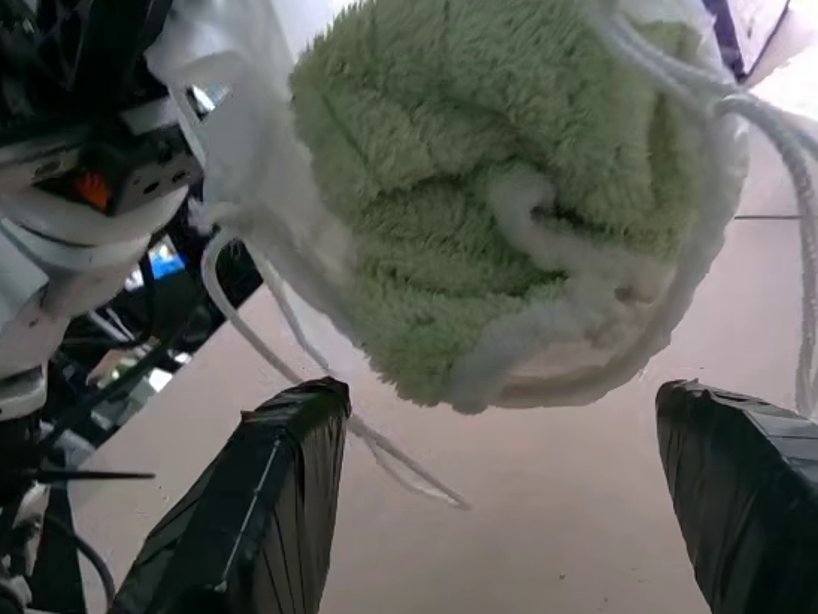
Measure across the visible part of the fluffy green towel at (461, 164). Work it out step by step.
Physical size ≈ 4.9 cm
Edges: (352, 230), (626, 65)
Apparent size = sqrt((626 - 352)^2 + (230 - 65)^2) = 320 px
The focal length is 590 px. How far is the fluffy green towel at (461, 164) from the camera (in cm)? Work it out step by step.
Depth = focal length * physical size / apparent size = 590 * 4.9 / 320 = 9.0 cm
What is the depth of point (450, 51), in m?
0.08
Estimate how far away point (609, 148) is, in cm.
8.4
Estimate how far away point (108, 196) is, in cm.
17.5
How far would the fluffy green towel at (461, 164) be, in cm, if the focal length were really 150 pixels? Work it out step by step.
Depth = focal length * physical size / apparent size = 150 * 4.9 / 320 = 2.3 cm
